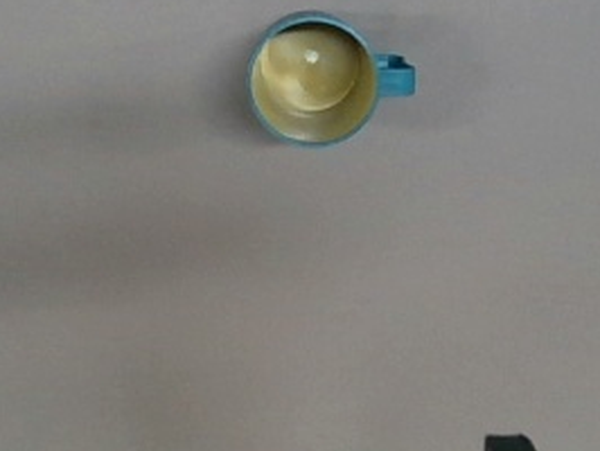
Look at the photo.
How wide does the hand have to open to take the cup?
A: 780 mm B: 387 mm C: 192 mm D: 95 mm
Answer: D
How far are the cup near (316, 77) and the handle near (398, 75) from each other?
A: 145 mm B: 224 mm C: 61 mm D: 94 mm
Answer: C
